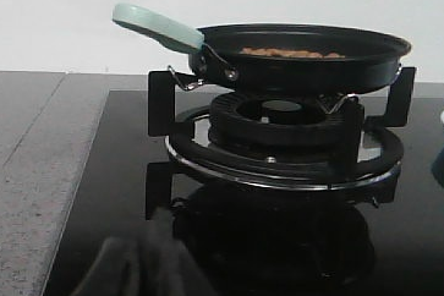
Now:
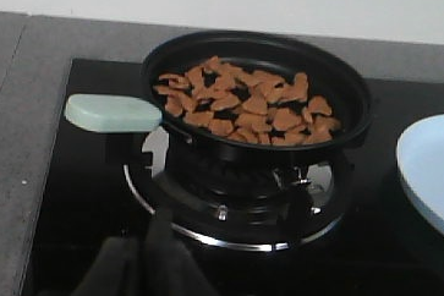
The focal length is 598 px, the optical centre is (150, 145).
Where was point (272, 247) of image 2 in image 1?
[326, 187]
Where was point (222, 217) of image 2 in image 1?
[270, 161]
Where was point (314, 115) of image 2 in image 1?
hidden
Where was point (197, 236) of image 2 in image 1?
[246, 181]
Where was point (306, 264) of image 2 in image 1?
[366, 200]
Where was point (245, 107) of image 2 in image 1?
hidden
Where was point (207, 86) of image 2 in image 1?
hidden
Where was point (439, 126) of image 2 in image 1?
out of view
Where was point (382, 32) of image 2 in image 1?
hidden
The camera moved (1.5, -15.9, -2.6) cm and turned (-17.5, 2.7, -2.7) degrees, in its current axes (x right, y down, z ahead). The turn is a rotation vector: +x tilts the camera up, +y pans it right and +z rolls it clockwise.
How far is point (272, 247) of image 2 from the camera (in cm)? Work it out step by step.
In image 1: (326, 187)
Lens distortion: small
Corrected for the turn = (326, 187) rotated by (17.5, -2.7, 2.7) degrees = (302, 10)
Shift in y = 10 - 247 = -237 px
Pixels from centre = 10 - 145 = -135 px
Depth = (focal length * move down - pixels from centre * move ahead) / shift = (598 * (-15.9) - (-135) * (-2.6)) / (-237) = (-9508.2 - 351) / (-237) = -9859.2 / (-237) = 41.6 cm
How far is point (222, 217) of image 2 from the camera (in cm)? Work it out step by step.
In image 1: (270, 161)
Lens distortion: small
Corrected for the turn = (270, 161) rotated by (17.5, -2.7, 2.7) degrees = (248, -20)
Shift in y = -20 - 217 = -237 px
Pixels from centre = -20 - 145 = -165 px
Depth = (focal length * move down - pixels from centre * move ahead) / shift = (598 * (-15.9) - (-165) * (-2.6)) / (-237) = (-9508.2 - 429) / (-237) = -9937.2 / (-237) = 41.9 cm
